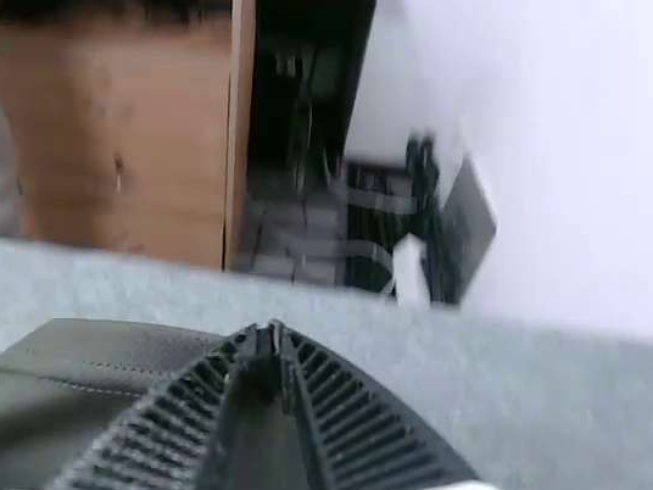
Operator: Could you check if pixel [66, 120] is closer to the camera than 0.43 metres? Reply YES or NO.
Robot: NO.
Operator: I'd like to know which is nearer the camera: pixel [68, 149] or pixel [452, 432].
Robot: Pixel [452, 432].
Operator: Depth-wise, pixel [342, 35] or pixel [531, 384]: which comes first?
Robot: Pixel [531, 384].
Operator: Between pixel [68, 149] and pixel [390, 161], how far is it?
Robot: 0.896 metres.
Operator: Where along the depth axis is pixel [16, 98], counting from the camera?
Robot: 0.951 metres.
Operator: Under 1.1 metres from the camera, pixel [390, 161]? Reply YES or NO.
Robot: NO.
